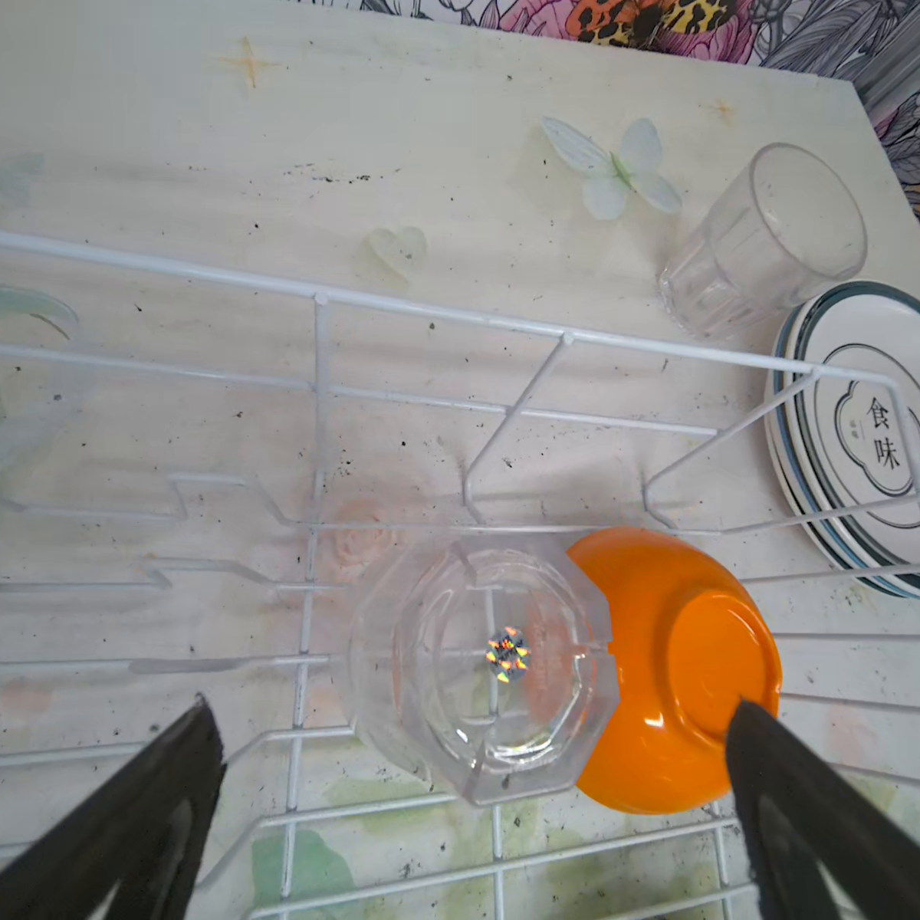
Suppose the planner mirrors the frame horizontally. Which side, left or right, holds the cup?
left

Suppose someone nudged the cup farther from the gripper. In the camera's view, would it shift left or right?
right

